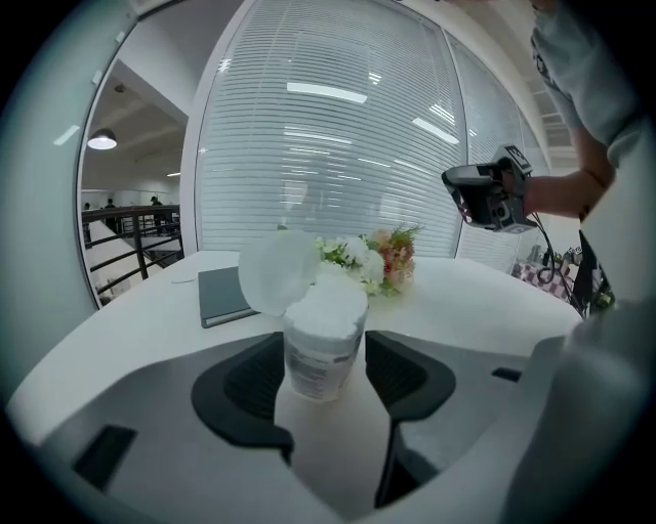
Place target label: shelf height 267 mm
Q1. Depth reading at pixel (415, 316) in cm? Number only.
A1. 20.8

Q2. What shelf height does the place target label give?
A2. 267 mm

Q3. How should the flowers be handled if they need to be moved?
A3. Grip them gently by the stems or base so the petals aren't crushed.

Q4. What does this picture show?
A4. A fisheye view from a gripper shows a cup-like container with white contents held over a white table with a notebook and flowers, while a person on the right holds a device.

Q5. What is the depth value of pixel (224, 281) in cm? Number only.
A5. 22.5

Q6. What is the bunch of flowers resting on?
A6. The flowers are on the white table.

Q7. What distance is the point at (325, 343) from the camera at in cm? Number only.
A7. 6.2

